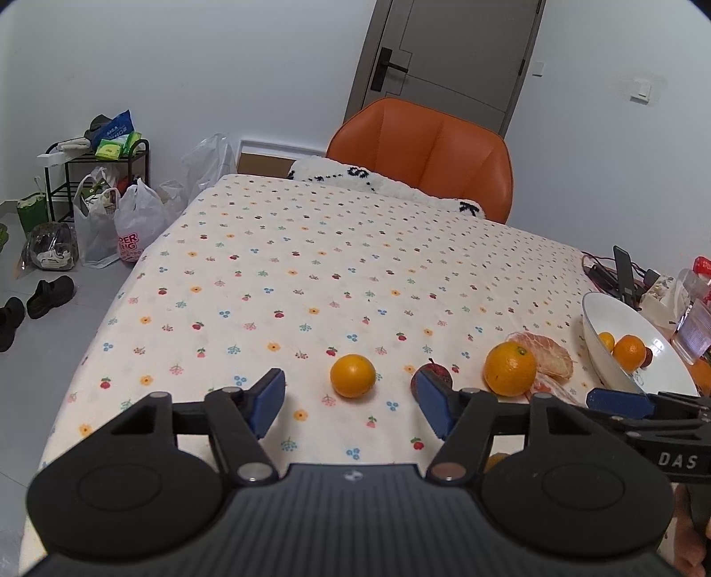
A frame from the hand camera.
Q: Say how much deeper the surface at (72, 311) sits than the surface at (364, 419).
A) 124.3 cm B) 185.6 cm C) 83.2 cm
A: C
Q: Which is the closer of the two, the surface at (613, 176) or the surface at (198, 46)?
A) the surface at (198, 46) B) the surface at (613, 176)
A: B
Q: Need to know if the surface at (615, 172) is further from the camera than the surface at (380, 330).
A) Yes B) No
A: A
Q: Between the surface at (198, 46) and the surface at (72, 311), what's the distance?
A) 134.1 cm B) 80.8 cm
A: A
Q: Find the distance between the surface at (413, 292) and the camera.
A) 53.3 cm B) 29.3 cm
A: B
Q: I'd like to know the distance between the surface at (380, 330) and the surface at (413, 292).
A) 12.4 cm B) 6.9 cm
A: B
